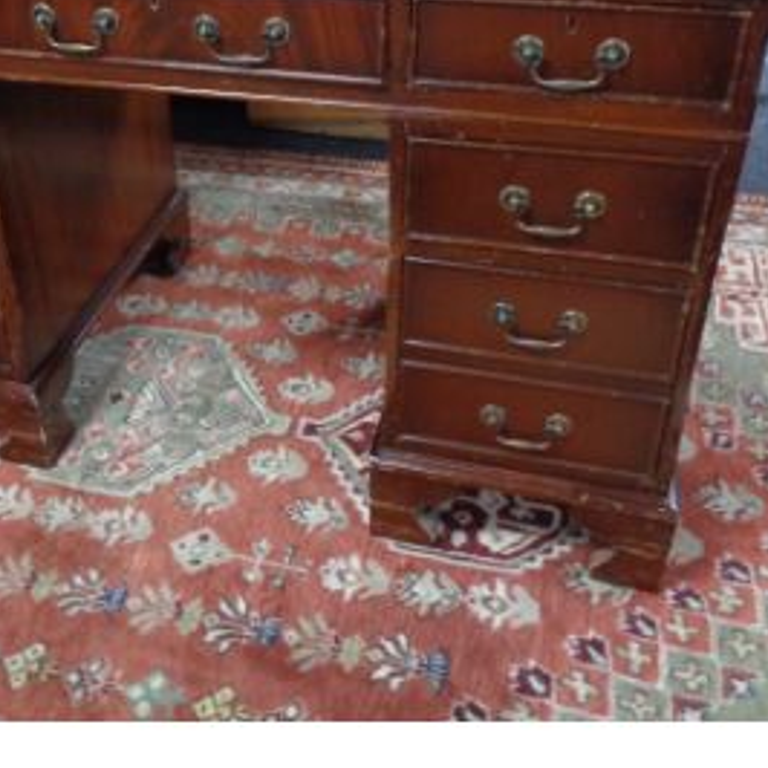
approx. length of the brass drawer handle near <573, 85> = 0.11 m.
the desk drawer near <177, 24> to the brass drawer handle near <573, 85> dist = 0.42 m.
